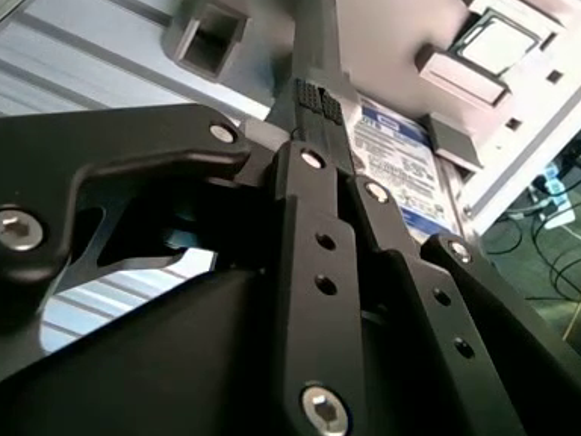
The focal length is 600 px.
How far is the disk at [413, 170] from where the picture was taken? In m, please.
0.335 m
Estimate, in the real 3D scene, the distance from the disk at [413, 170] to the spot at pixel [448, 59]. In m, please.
0.074 m
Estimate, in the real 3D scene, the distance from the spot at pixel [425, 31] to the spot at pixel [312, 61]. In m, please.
0.127 m
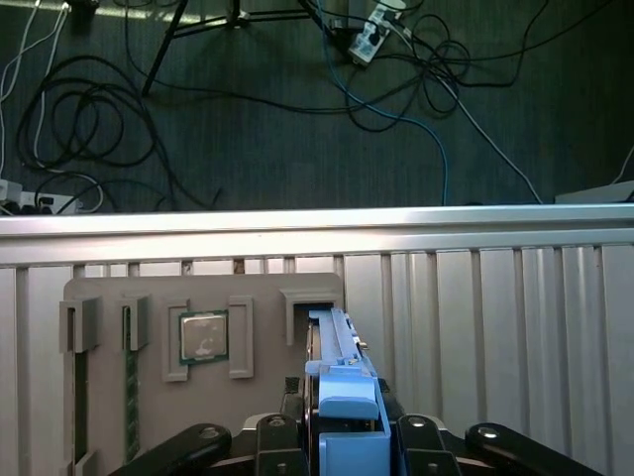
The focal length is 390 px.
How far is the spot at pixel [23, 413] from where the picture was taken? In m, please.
0.285 m
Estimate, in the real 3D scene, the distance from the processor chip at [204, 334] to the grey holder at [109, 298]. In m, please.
0.073 m
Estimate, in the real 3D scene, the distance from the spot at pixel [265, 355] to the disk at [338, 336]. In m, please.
0.125 m
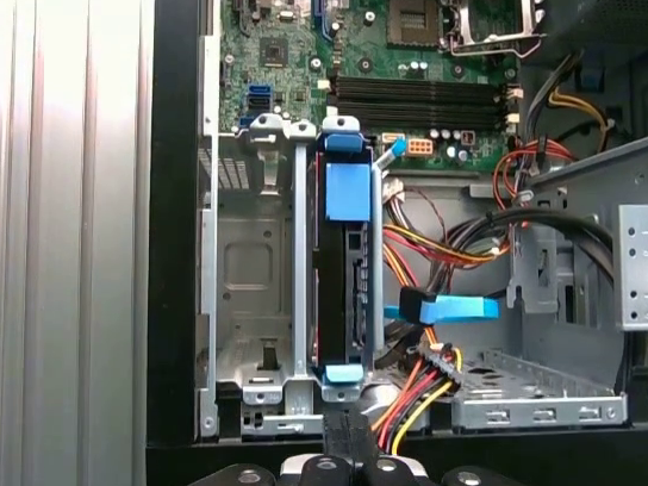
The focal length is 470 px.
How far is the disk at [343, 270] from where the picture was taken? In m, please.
0.220 m
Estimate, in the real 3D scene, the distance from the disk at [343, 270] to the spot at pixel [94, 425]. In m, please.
0.253 m
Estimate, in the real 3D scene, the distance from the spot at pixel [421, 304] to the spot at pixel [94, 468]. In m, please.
0.302 m
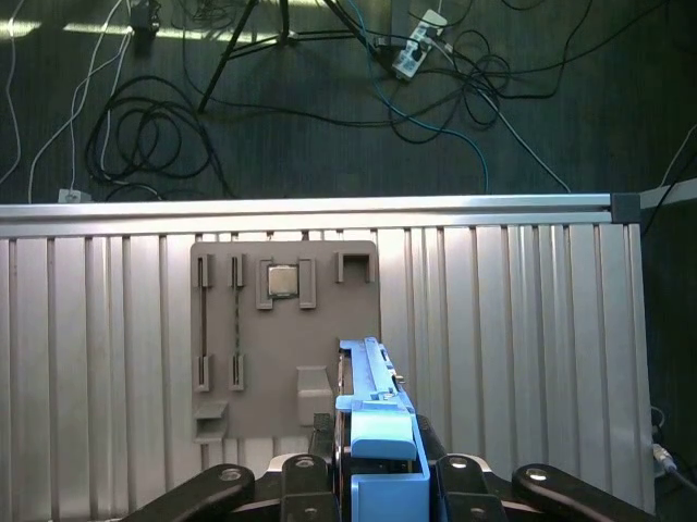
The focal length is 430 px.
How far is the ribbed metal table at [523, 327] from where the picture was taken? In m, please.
0.518 m
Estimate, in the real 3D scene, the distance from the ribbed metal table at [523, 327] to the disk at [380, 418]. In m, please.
0.444 m
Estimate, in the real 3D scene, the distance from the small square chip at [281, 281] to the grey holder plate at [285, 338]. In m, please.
0.065 m
